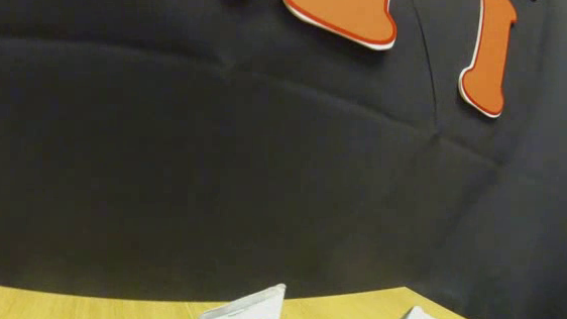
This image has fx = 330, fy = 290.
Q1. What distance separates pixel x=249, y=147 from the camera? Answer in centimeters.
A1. 36.2 cm

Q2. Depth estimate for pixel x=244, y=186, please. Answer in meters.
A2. 0.371 m

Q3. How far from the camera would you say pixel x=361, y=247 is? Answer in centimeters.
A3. 48.7 cm

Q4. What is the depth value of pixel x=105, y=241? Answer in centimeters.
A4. 31.8 cm

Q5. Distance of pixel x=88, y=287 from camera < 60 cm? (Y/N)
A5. Y

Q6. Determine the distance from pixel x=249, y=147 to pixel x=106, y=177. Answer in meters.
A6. 0.162 m

